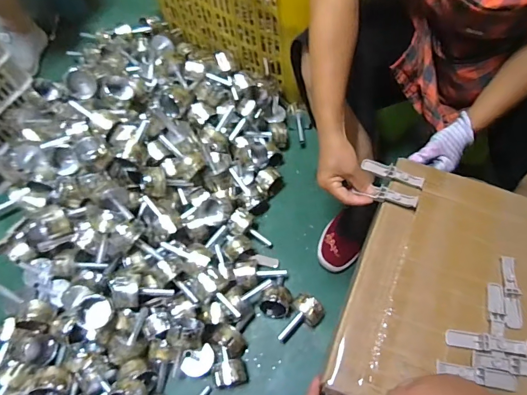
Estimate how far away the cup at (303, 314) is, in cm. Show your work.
Opposite edges: (306, 294), (284, 342)
Actual span ≈ 10.8 cm
Apparent span = √((306 − 284)² + (342 − 294)²) = 53 px
Focal length ≈ 380 px
Depth = focal length × actual span ÷ apparent span = 380 × 10.8 ÷ 53 = 77.4 cm
